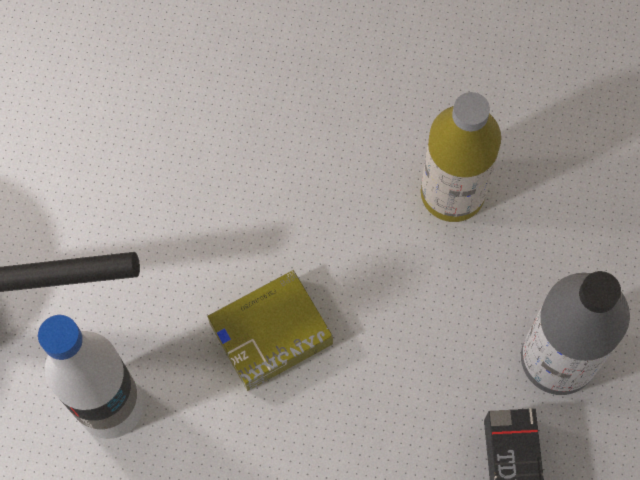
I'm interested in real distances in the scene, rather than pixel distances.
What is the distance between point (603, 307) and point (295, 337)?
29.7 cm

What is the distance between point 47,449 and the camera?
1129 mm

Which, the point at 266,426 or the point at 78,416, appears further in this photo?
the point at 266,426

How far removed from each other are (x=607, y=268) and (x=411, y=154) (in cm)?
21.7

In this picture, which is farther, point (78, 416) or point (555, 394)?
point (555, 394)

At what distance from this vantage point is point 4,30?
1281 millimetres

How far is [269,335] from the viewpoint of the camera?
1135mm

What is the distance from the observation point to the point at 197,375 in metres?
1.15

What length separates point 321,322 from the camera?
3.736 feet

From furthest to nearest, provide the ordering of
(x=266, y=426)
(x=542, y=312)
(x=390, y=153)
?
(x=390, y=153), (x=266, y=426), (x=542, y=312)

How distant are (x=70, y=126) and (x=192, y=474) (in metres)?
0.37

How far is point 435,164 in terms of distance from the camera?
1107 mm

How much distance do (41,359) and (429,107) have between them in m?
0.45

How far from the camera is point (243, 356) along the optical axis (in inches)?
44.42

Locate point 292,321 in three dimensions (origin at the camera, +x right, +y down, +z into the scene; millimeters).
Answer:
(-25, 74, 1139)

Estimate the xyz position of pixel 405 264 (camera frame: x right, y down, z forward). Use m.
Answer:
(0.081, 0.023, 1.187)

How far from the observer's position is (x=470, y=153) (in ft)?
3.52
